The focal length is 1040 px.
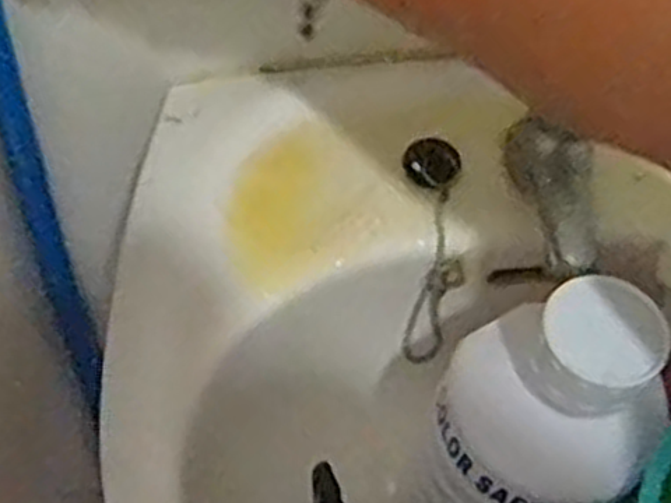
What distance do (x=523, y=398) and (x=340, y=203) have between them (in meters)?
0.161

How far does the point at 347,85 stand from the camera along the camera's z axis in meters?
0.573

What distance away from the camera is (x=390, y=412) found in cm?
58.7

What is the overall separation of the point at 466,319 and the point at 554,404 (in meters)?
0.172

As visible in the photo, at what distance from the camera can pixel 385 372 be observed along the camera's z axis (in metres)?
0.594

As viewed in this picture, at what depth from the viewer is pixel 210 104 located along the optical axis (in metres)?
0.563

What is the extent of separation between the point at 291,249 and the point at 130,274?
0.082 metres

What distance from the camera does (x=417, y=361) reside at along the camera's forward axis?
1.959 feet

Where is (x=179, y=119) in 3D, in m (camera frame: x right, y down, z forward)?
(-0.084, -0.071, 0.560)

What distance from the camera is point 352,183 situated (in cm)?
54.4

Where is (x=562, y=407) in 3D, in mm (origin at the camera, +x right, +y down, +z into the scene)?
(89, 62, 412)

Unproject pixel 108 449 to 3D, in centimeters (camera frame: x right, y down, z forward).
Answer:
(-10.5, 9.2, 47.0)

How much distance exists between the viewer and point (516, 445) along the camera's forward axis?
42.6 cm

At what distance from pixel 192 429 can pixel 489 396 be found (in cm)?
14.1

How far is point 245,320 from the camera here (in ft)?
1.658

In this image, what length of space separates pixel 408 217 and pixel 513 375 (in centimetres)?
13.7

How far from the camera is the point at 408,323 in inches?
23.22
